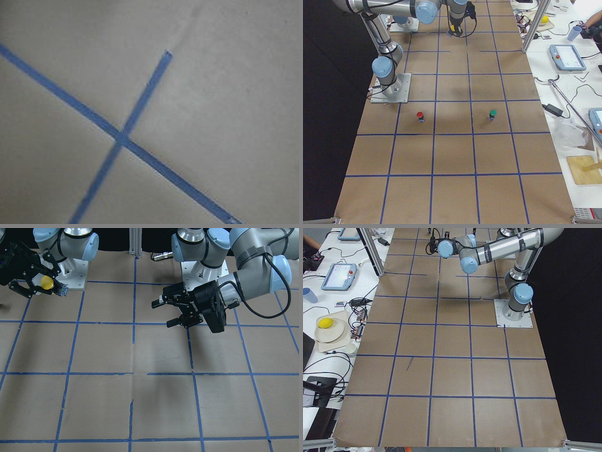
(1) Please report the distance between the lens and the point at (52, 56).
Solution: ~601 millimetres.
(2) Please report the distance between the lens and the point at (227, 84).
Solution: ~501 millimetres.
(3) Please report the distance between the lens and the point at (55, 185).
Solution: ~602 millimetres.
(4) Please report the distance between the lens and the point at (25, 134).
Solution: ~622 millimetres.
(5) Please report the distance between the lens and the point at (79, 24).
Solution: ~582 millimetres.
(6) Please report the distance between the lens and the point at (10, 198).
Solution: ~634 millimetres.
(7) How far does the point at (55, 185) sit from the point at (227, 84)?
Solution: ~226 millimetres.
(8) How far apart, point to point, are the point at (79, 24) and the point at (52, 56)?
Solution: ~50 millimetres.
